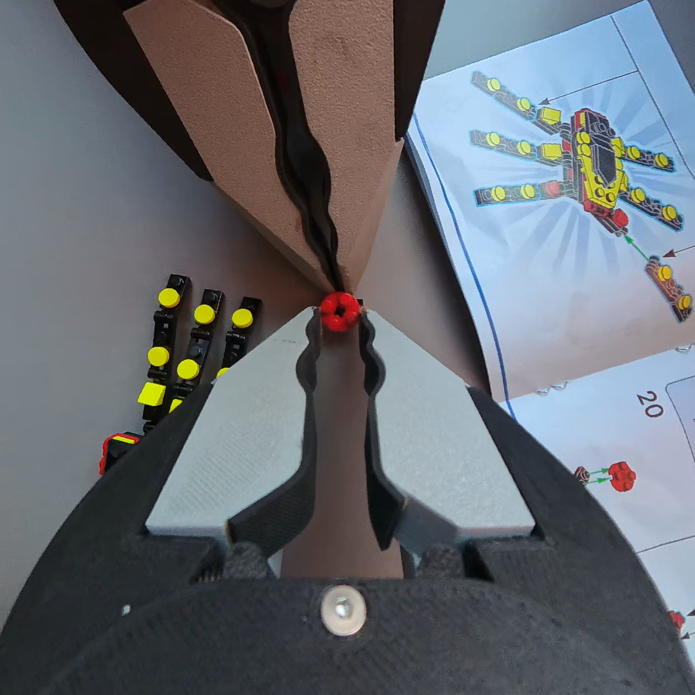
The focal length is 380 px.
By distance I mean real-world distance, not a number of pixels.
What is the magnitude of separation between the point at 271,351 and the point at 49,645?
0.234ft

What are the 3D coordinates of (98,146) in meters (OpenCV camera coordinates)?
(-0.111, -0.090, 0.168)

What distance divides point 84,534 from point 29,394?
0.508 feet

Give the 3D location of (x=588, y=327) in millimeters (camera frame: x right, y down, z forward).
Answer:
(89, -8, 142)

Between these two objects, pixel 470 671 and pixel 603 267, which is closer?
pixel 470 671

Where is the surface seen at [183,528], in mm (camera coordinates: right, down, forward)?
(-27, 30, 63)

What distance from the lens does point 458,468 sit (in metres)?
0.075

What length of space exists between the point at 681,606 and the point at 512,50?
22.7 centimetres

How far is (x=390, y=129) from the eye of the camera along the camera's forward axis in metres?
0.105

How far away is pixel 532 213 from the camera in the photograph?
141 millimetres

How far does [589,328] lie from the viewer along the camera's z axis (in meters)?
0.142

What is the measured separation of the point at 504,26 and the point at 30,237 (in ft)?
0.728

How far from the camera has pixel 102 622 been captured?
0.168 feet

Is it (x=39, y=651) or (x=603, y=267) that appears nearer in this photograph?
(x=39, y=651)

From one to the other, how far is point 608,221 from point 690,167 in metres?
0.036

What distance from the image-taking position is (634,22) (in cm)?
14.7

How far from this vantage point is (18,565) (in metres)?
0.179

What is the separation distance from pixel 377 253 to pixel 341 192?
0.046 metres

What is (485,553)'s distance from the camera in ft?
0.198

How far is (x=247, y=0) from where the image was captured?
108 millimetres
